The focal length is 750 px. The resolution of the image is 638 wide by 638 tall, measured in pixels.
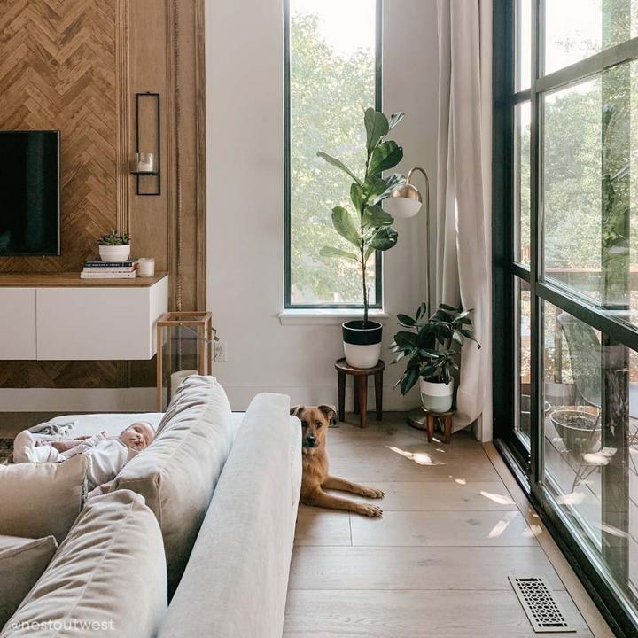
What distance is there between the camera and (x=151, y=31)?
4340 millimetres

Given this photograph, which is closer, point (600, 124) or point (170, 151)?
point (600, 124)

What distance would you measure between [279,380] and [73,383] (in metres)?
1.25

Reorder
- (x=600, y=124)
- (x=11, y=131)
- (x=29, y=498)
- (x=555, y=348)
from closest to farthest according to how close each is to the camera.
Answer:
1. (x=29, y=498)
2. (x=600, y=124)
3. (x=555, y=348)
4. (x=11, y=131)

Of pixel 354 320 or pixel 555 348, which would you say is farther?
pixel 354 320

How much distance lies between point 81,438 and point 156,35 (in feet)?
9.10

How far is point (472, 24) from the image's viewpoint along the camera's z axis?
378 cm

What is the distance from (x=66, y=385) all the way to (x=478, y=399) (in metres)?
2.46

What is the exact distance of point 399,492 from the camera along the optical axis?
3.31m

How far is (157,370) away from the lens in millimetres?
4238

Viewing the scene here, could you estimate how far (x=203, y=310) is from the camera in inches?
178

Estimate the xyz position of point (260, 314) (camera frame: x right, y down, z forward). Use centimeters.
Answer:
(-36, -3, 453)

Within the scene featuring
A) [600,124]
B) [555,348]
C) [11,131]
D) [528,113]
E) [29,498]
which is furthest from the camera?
[11,131]

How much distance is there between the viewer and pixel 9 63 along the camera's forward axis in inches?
170

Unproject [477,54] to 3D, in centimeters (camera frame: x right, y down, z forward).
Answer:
(80, -134, 379)

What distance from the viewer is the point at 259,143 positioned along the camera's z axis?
4414 mm

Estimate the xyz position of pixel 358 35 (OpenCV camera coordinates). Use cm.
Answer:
(23, -169, 446)

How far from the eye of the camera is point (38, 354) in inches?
159

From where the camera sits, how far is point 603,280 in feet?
7.79

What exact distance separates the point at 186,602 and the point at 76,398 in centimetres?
364

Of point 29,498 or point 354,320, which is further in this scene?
point 354,320

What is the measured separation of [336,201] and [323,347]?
2.92ft

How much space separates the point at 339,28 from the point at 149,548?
3876 mm
